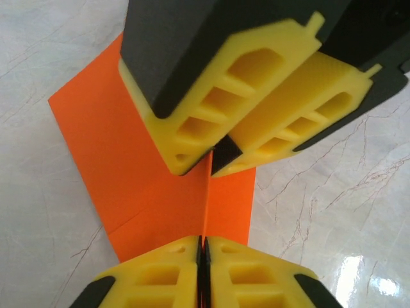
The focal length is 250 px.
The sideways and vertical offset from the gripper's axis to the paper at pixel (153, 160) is 2.5 cm left and 1.3 cm up.
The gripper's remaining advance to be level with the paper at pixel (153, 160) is 4.6 cm.
